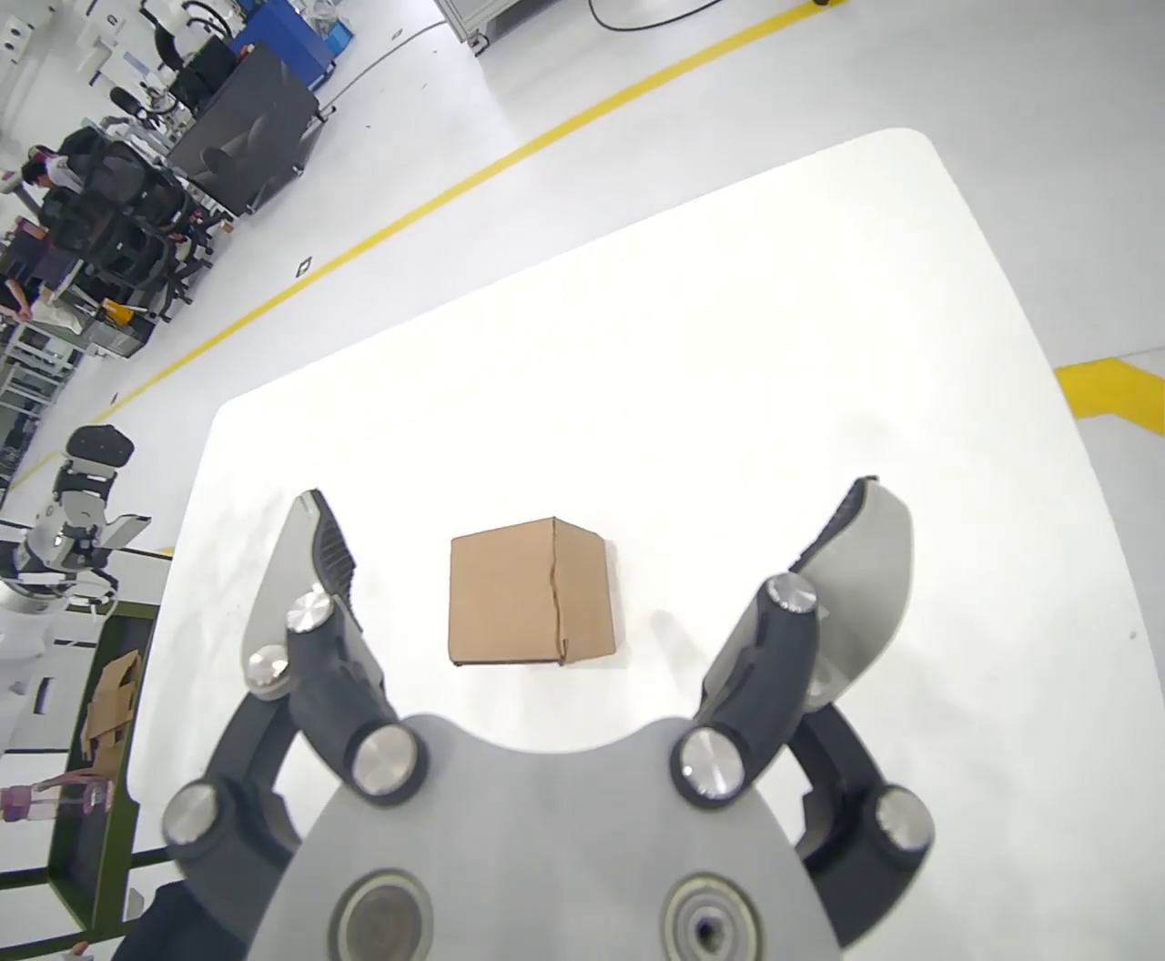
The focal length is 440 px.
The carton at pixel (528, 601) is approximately 4.4 inches in width.
